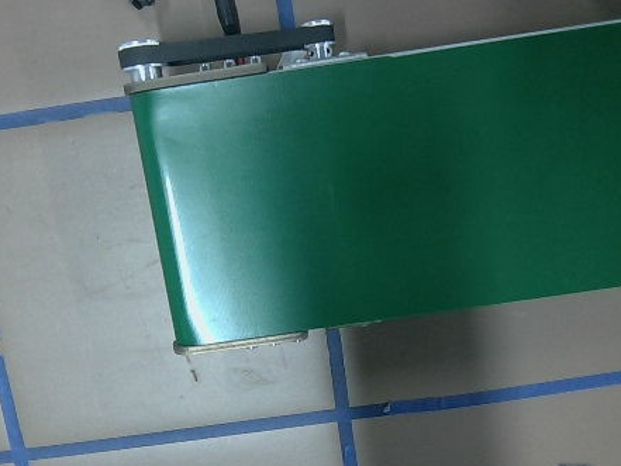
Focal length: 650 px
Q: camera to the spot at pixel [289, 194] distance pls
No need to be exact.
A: about 15 in
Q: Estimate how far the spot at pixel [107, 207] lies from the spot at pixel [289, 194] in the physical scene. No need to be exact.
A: about 6 in
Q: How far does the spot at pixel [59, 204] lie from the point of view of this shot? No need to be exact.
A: about 18 in
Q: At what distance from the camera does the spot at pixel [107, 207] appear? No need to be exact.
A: about 18 in
